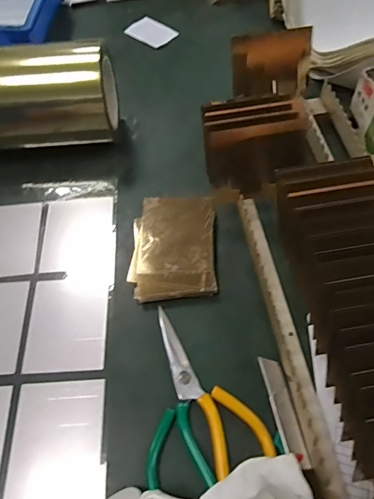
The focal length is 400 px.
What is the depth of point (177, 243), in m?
0.431
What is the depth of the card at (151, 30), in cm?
65.8
